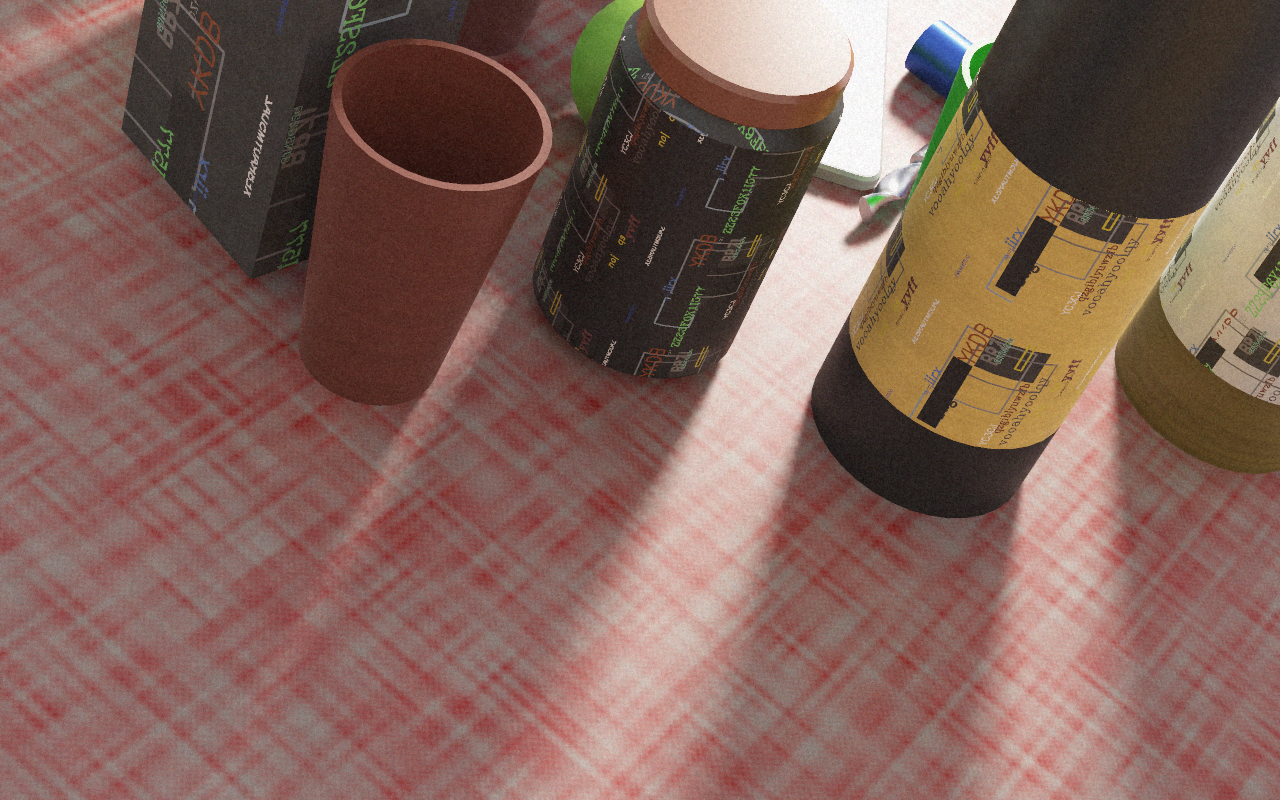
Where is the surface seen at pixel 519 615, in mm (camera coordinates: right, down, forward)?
(-39, 71, 710)

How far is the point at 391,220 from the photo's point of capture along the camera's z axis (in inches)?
26.76

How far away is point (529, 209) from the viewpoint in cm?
84.6

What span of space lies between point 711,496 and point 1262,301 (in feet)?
0.736

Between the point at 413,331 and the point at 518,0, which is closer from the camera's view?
the point at 413,331

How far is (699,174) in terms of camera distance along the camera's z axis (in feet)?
2.377

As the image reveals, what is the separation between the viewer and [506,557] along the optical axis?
72.5cm

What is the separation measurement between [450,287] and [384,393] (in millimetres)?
58

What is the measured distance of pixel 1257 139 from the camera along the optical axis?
814 mm

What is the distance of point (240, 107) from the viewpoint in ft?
2.430

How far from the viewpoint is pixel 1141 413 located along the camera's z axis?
0.874 meters

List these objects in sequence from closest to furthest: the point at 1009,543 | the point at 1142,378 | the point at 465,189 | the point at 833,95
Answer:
the point at 465,189 → the point at 833,95 → the point at 1009,543 → the point at 1142,378

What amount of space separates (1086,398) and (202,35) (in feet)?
1.229

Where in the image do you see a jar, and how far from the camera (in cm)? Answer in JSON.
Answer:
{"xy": [690, 178], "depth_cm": 72.6}

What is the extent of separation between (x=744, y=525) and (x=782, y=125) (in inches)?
5.71

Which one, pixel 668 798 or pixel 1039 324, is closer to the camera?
pixel 668 798

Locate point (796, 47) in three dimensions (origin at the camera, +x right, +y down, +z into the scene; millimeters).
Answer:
(52, -118, 727)

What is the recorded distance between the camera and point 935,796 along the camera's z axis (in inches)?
28.04
